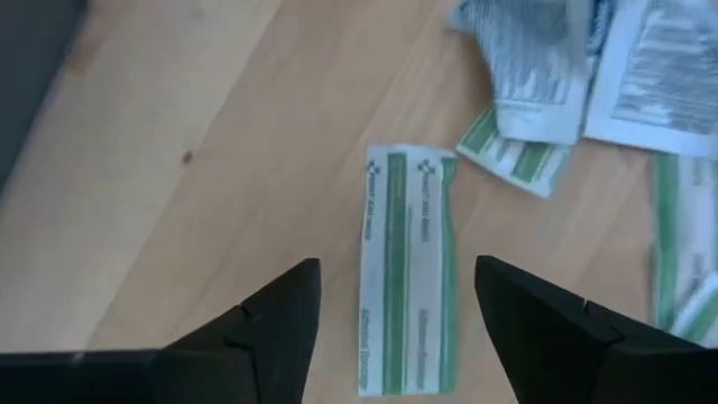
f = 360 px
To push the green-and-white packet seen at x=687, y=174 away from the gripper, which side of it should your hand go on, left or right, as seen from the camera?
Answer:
left
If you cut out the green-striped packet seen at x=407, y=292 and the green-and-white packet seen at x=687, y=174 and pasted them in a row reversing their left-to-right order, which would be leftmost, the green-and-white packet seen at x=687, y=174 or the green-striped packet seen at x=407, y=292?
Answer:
the green-and-white packet
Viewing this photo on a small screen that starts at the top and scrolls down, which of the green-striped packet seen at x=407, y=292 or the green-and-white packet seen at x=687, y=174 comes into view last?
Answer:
the green-striped packet
